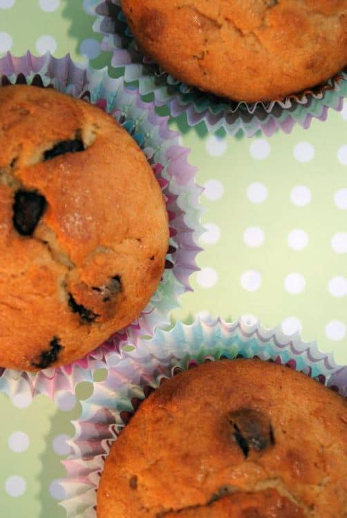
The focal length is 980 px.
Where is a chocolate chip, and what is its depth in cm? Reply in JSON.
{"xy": [251, 430], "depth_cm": 20.2}
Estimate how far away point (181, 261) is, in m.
0.234
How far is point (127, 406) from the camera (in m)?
0.222
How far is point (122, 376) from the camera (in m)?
0.222
